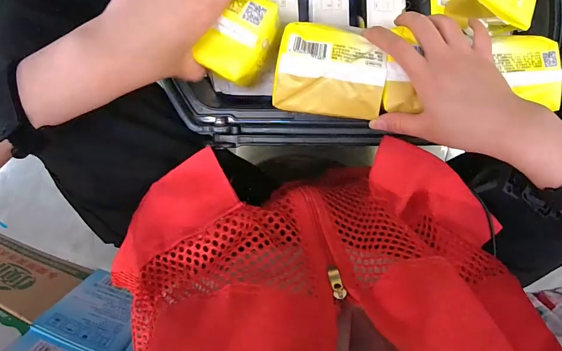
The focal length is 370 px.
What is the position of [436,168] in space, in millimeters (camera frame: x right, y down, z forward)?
(148, -5, 327)

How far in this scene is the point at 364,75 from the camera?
279mm

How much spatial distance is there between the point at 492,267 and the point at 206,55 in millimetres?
287

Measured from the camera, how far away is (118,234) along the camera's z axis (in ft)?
1.231

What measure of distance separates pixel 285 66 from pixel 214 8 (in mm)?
75

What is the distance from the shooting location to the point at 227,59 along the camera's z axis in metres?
0.268

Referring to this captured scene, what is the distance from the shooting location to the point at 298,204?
0.312 metres

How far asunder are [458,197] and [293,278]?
196mm

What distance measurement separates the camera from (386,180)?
1.057ft

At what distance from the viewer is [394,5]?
0.374 m

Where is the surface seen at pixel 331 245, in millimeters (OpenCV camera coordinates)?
(38, 54, 275)

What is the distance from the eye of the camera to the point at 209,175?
1.016 feet

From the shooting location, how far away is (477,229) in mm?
325

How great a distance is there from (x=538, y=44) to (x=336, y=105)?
0.206m

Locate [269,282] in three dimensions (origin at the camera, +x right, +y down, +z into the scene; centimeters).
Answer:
(-0.8, 6.8, 22.3)

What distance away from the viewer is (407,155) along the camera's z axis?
32.3 centimetres
